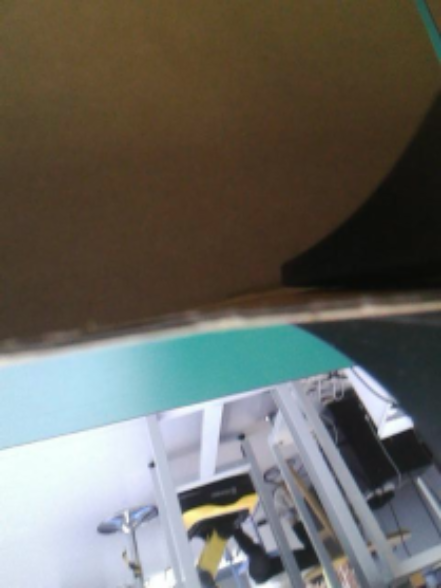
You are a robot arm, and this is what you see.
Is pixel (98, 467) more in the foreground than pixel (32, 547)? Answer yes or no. Yes.
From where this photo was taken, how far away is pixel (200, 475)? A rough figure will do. 2.4 meters.
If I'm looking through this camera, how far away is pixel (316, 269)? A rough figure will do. 0.1 meters.
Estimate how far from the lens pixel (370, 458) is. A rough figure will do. 2.2 meters.
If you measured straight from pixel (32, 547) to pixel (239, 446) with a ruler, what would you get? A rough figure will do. 1.3 meters.
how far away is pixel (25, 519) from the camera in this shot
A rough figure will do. 2.3 meters.
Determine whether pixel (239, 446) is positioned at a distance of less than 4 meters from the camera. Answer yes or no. Yes.
